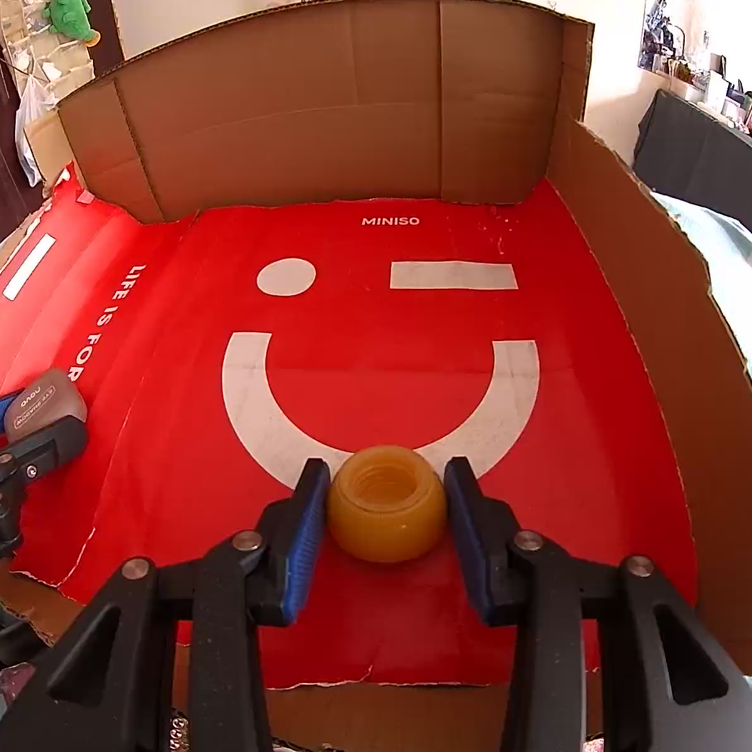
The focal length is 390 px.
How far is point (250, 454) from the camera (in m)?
0.14
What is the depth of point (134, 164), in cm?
20.7
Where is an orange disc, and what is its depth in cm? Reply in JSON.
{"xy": [385, 498], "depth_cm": 10.0}
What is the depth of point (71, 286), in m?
0.19
